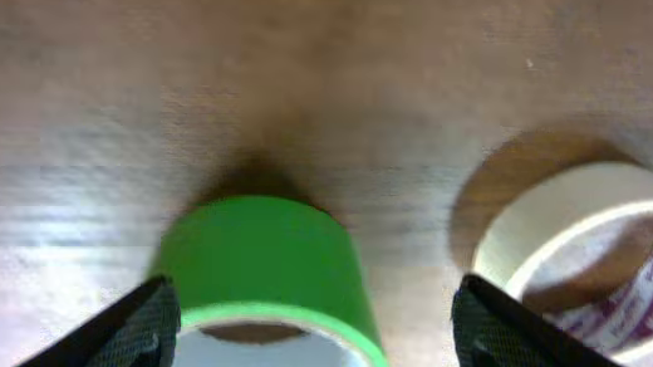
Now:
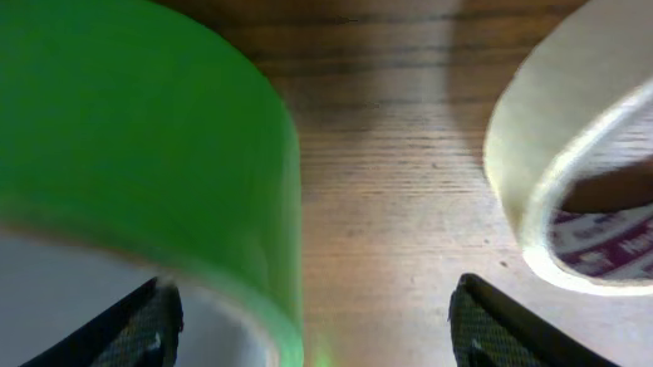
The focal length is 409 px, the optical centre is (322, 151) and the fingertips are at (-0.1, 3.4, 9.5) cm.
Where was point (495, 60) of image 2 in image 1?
[474, 225]
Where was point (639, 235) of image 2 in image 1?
[578, 327]
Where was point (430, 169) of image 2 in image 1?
[441, 285]
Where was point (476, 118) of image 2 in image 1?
[465, 256]
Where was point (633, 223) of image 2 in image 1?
[571, 319]
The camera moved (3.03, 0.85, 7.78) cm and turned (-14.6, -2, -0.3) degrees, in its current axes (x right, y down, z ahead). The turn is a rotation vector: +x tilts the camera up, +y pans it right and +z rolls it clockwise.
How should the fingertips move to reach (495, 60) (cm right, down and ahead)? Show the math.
Same point in image 1: (474, 225)
Lens distortion: small
Without the rotation = (474, 225) rotated by (14.6, 2, 0.3) degrees = (488, 121)
Parallax in y = 121 - 60 = 61 px
Pixels from centre = 121 - 151 = -30 px
Depth = (focal length * move down - pixels from centre * move ahead) / parallax = (409 * 0.85 - (-30) * 7.78) / 61 = (347.65 - (-233.4)) / 61 = 581.05 / 61 = 9.5 cm
Right of the camera = (x - centre x) * depth / focal length = (495 - 322) * 9.5 / 409 = 4.0 cm
Down from the camera = (y - centre y) * depth / focal length = (60 - 151) * 9.5 / 409 = -2.1 cm
From the fingertips = (right, down, depth) - fingertips = (4.0, -2.1, 9.5) - (-0.1, 3.4, 9.5) = (4.1, -5.5, 0.0) cm
Between the fingers? no
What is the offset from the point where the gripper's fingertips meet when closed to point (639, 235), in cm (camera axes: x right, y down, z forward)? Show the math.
Same point in image 1: (578, 327)
Lens distortion: small
Without the rotation = (578, 327) rotated by (14.6, 2, 0.3) degrees = (578, 217)
Parallax in x = 578 - 639 = -61 px
Pixels from centre = 578 - 322 = 256 px
Depth = (focal length * move right - pixels from centre * move ahead) / parallax = (409 * 3.03 - 256 * 7.78) / (-61) = (1239.27 - 1991.68) / (-61) = -752.41 / (-61) = 12.3 cm
Right of the camera: about 9.7 cm
Down from the camera: about 2.6 cm
From the fingertips = (right, down, depth) - fingertips = (9.7, 2.6, 12.3) - (-0.1, 3.4, 9.5) = (9.8, -0.8, 2.8) cm
Between the fingers? no
